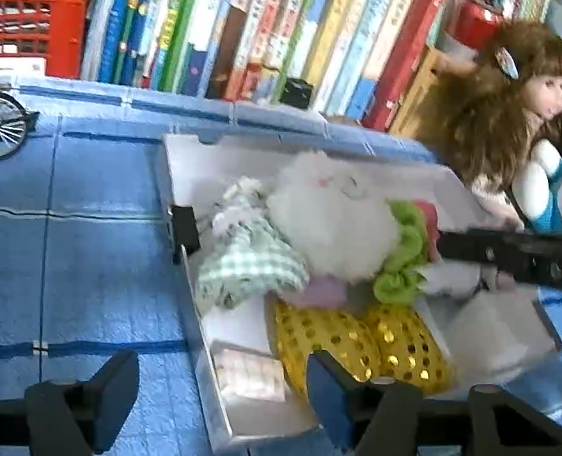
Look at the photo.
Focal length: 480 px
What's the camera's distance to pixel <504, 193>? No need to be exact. 20 inches
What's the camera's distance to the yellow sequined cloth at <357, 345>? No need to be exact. 11 inches
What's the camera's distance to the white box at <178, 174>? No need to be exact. 14 inches
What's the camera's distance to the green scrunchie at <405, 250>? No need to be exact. 12 inches
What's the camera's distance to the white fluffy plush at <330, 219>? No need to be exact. 10 inches
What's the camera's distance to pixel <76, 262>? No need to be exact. 11 inches
